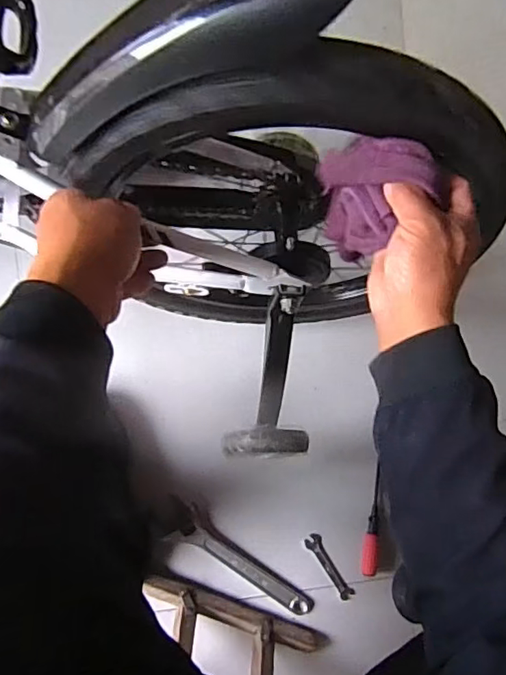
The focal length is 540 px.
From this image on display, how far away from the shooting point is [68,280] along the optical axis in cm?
34.7

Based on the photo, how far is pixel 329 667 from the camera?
0.772 meters

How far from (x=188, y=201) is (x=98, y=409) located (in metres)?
0.330

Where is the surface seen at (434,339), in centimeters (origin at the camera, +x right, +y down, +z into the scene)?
(13.4, 0.3, 38.7)

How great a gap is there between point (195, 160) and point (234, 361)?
1.061 feet

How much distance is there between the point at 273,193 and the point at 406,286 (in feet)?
0.753

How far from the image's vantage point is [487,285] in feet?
3.040

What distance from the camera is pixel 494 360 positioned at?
3.063 ft

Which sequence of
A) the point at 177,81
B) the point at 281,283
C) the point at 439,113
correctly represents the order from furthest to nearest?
the point at 281,283
the point at 439,113
the point at 177,81

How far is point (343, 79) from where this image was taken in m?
0.372

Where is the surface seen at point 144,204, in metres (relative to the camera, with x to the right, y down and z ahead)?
(-0.114, -0.139, 0.615)

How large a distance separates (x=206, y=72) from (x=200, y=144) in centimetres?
17.7

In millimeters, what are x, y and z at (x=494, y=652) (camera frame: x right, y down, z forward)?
(151, 198, 303)

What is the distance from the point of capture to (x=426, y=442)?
1.213 feet

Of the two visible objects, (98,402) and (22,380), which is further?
(98,402)

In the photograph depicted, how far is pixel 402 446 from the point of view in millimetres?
381

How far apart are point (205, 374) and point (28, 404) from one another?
1.724 ft

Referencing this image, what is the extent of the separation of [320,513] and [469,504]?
49.2 centimetres

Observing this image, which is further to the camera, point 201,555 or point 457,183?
point 201,555

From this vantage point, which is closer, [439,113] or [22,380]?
[22,380]

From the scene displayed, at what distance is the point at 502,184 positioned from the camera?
0.487 meters

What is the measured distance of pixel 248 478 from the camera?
2.652ft

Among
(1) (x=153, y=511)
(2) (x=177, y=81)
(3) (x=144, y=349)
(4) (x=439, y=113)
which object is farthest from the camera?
(3) (x=144, y=349)
